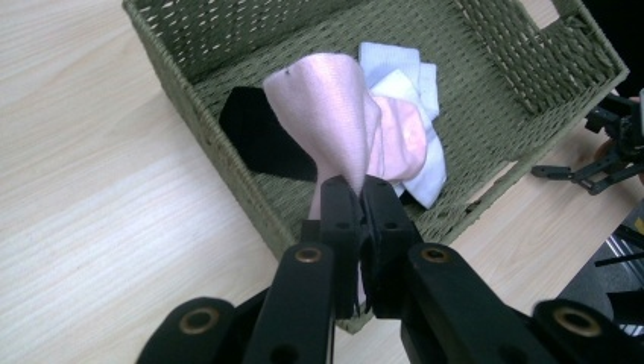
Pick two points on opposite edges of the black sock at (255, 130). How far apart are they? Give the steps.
True span ≈ 9.8 cm
Endpoints: (230, 94), (291, 179)
Apparent span = √((291 - 230)² + (179 - 94)²) = 105 px
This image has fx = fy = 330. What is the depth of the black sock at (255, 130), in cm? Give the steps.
Distance = focal length × true span / apparent span = 330 × 9.8 / 105 = 30.8 cm
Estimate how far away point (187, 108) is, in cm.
24.2
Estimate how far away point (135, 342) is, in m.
0.27
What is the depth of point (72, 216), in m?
0.28
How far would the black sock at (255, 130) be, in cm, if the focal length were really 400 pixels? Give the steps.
Distance = focal length × true span / apparent span = 400 × 9.8 / 105 = 37.3 cm
